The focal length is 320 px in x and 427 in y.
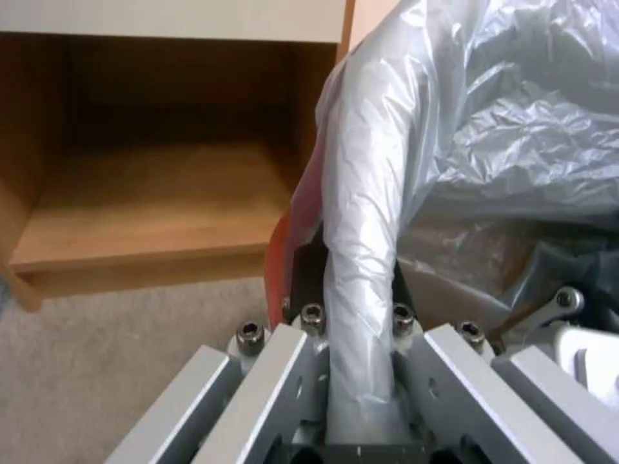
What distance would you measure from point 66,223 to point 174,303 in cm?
16.2

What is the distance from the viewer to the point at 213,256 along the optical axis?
451 mm

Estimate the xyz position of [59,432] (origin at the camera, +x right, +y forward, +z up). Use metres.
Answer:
(-0.284, 0.351, -0.169)

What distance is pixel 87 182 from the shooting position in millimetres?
464

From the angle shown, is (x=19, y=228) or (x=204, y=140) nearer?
(x=19, y=228)

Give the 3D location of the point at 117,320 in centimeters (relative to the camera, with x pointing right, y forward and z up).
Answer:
(-26.6, 42.9, -9.0)

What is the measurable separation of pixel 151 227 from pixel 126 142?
165mm

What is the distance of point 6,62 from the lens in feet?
1.268

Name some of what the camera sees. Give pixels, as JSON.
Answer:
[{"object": "bag", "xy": [516, 129]}]

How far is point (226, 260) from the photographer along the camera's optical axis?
459 mm

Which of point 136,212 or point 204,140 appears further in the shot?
point 204,140

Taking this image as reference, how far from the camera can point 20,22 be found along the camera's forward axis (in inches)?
7.28

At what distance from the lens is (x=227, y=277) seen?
47.9cm

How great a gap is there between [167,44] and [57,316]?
1.195ft

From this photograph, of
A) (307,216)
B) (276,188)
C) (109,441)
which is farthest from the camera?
(276,188)

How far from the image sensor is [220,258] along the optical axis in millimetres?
454

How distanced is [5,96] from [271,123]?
37.5cm

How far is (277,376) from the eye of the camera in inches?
3.14
